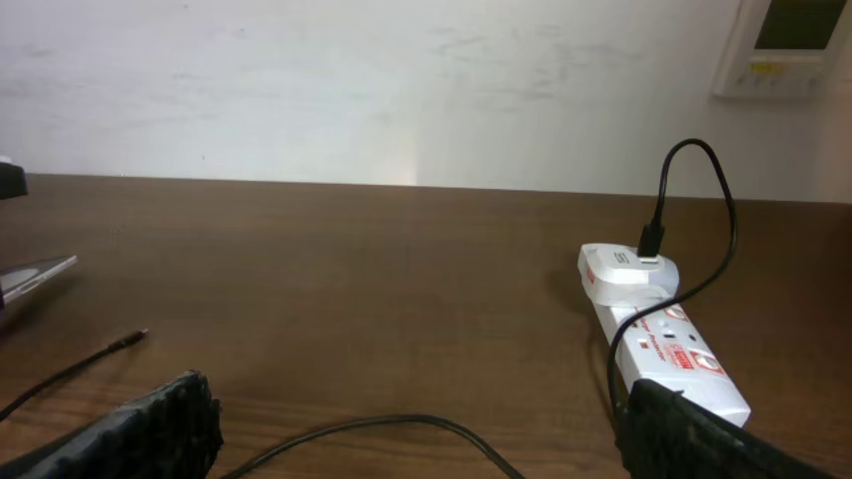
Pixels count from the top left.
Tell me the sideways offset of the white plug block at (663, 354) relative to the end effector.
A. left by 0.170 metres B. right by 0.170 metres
B
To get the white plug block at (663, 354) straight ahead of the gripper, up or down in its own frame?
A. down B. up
A
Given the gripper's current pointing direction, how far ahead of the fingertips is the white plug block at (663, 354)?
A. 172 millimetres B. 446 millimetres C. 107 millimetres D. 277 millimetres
A
